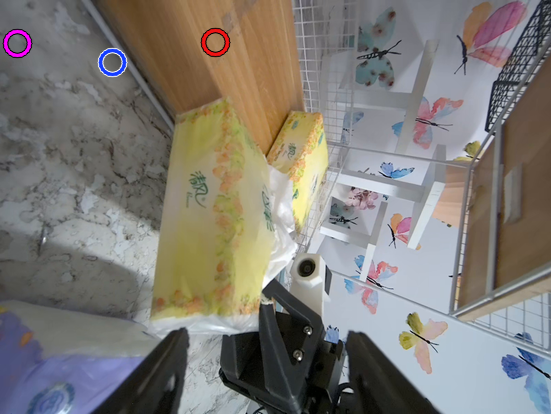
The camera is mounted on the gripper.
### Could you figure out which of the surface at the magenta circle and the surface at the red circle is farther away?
The surface at the red circle.

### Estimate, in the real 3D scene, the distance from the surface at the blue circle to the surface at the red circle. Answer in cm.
7.3 cm.

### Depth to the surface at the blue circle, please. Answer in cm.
12.6 cm.

